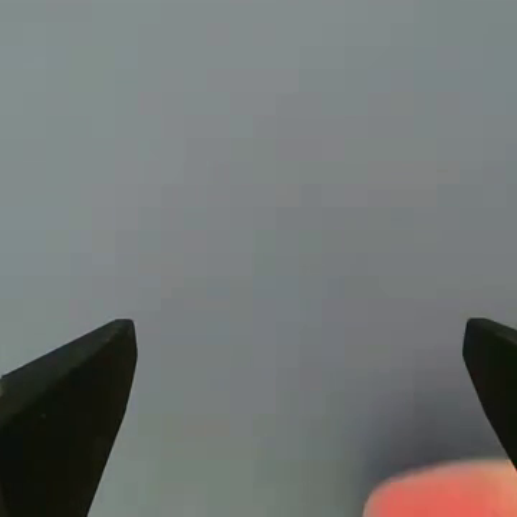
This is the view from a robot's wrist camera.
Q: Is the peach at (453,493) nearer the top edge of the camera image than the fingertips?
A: No.
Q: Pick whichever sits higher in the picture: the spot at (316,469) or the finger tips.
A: The finger tips.
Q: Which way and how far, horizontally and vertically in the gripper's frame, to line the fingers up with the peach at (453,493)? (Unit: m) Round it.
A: Right by 0.05 metres, down by 0.06 metres.
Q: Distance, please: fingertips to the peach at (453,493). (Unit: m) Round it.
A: 0.08 metres.
